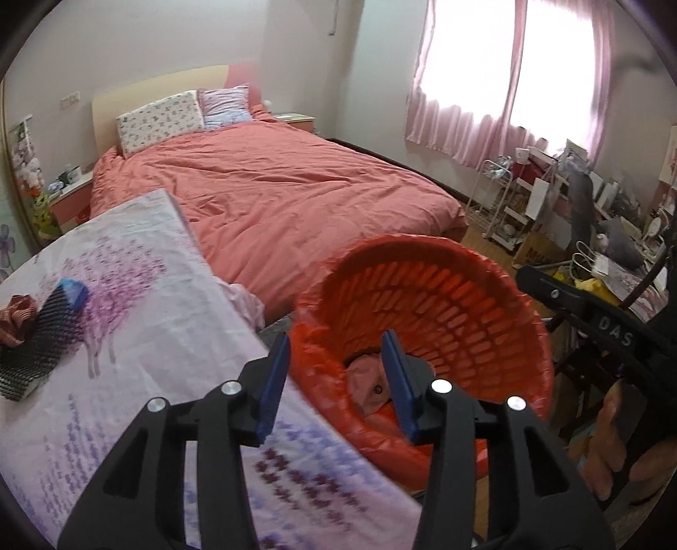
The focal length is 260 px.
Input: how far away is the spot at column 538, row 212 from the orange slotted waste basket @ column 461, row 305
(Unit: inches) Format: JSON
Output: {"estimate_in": 59.6}
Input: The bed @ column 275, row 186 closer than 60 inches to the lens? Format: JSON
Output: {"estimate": true}
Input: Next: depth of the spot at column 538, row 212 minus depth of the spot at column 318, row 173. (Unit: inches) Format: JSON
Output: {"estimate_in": 9.0}
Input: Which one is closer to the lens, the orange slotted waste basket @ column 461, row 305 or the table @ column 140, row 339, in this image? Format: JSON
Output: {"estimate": "table"}
